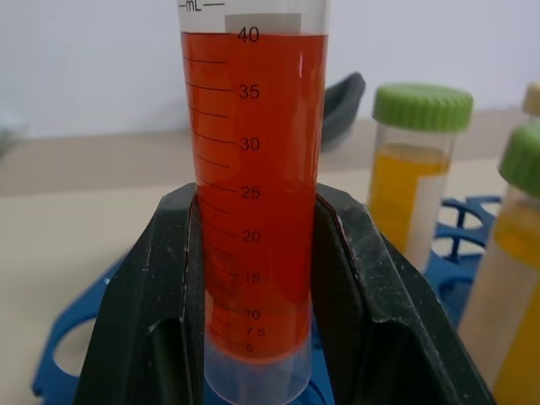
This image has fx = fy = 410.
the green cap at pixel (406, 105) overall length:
3.4 centimeters
